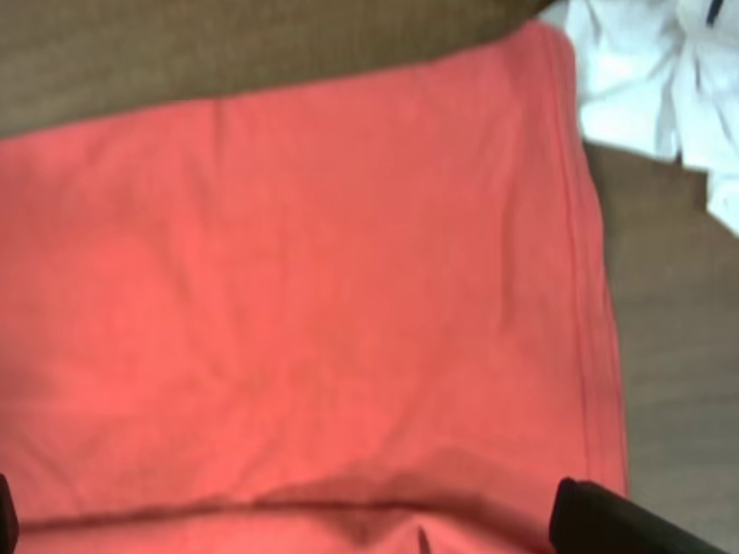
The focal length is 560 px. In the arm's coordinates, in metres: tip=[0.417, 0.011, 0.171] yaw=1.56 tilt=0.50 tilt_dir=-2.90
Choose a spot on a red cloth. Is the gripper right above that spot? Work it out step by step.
Red cloth: at (228, 311)
Where the gripper would land: (347, 391)
Gap right in the picture ≈ -0.059 m
Gap up in the picture ≈ 0.039 m
Picture right, in the arm's axes = (cos(yaw), sin(yaw)) = (cos(1.56), sin(1.56)) = (0.011, 1.000)
Picture up, in the arm's axes = (-sin(yaw), cos(yaw)) = (-1.000, 0.011)
Move = gap right × picture right + gap up × picture up = -0.059 × (0.011, 1.000) + 0.039 × (-1.000, 0.011) = (-0.040, -0.059) m
New position = tip + move = (0.417, 0.011) + (-0.040, -0.059) = (0.377, -0.048) m
Distance to move = √((-0.040)² + (-0.059)²) = 0.071 m
Lined up (within 0.02 m)? 0.071 ≥ 0.02, so no
